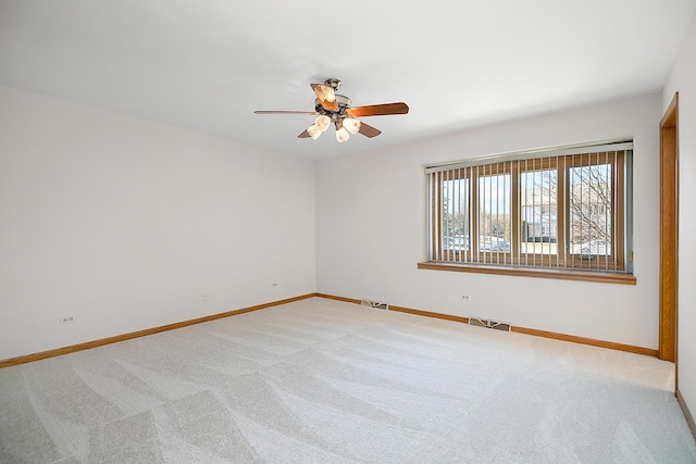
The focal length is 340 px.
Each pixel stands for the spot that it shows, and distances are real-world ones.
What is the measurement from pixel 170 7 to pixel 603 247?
175 inches

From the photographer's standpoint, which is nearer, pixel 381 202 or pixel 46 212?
pixel 46 212

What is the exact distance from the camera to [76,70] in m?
2.81

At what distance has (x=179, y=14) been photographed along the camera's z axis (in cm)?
207

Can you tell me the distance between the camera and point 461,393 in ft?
8.51

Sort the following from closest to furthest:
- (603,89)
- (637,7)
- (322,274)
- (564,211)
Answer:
1. (637,7)
2. (603,89)
3. (564,211)
4. (322,274)

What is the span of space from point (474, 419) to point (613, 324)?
2.32 m

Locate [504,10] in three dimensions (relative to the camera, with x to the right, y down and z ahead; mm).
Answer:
(940, -1336, 2053)

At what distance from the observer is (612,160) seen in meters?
3.63

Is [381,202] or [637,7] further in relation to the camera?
[381,202]

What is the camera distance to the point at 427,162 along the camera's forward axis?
16.1 feet

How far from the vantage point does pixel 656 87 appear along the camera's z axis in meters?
3.13

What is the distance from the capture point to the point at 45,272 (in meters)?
3.35

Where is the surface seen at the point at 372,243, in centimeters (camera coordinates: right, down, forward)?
(40, 19, 553)

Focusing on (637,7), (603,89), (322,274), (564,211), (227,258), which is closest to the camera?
(637,7)

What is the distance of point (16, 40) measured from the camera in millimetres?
2373

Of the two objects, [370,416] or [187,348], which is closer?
[370,416]

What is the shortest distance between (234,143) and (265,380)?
11.4 ft

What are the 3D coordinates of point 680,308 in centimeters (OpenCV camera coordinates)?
(240, 55, 246)

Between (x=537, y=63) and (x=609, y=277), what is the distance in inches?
90.8

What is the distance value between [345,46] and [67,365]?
3687 mm

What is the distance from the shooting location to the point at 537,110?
3.73 meters

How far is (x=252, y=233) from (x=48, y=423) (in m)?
3.33
